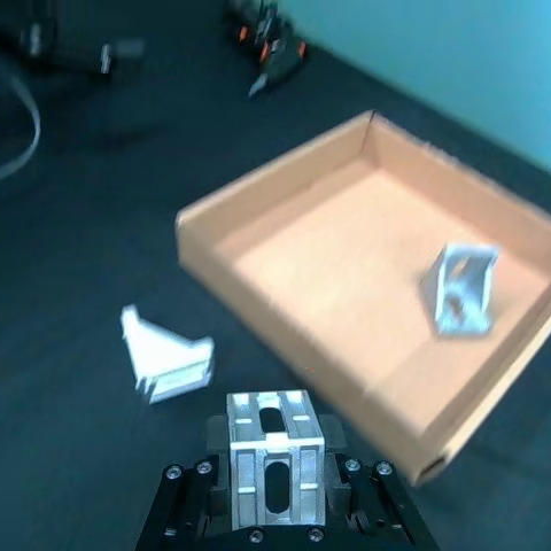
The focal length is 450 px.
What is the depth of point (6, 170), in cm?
36.1
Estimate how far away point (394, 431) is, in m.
0.221
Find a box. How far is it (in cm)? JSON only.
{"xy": [316, 246], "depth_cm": 33.0}
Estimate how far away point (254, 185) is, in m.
0.317
